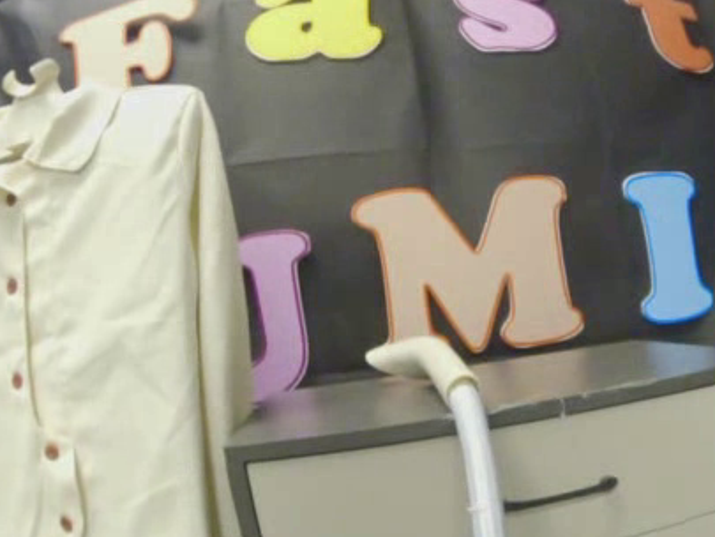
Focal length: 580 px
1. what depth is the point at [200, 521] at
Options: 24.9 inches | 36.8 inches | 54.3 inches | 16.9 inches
16.9 inches
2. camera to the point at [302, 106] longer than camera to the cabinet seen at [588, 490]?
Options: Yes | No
Yes
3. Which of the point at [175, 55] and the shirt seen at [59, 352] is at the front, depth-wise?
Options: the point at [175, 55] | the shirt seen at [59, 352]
the shirt seen at [59, 352]
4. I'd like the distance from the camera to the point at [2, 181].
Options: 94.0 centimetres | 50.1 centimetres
50.1 centimetres
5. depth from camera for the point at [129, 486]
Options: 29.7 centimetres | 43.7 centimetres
43.7 centimetres
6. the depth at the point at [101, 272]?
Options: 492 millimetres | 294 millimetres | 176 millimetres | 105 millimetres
492 millimetres
